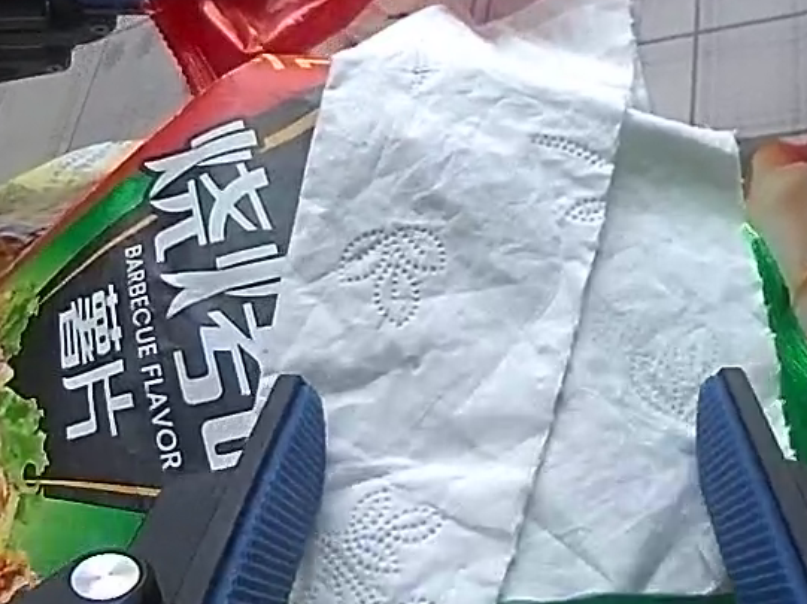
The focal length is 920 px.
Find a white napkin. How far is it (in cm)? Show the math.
Location: (458, 169)
Edges: (286, 272), (574, 337)
Span in the image = sqrt((574 - 286)^2 + (337 - 272)^2) = 295 px
True span ≈ 4.4 cm
Depth = focal length * true span / span in the image = 920 * 4.4 / 295 = 13.7 cm
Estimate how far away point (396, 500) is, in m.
0.111
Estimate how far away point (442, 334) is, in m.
0.125
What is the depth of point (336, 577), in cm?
10.4
